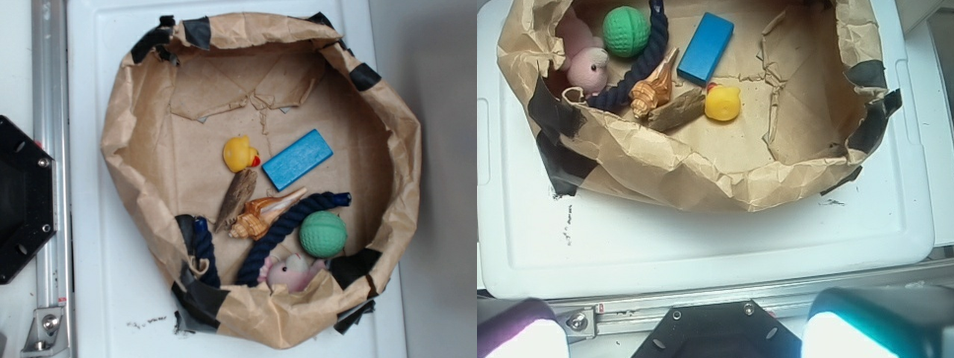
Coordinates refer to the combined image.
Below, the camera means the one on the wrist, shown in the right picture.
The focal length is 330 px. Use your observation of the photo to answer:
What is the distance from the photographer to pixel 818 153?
0.306m

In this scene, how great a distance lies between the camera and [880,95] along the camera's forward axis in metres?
0.204

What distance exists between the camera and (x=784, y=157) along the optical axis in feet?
1.014

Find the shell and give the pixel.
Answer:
(655,85)

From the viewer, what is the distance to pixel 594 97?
0.278 meters

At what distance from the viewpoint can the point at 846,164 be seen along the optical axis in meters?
0.198

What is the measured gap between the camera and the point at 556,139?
7.53 inches

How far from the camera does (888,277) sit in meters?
0.313
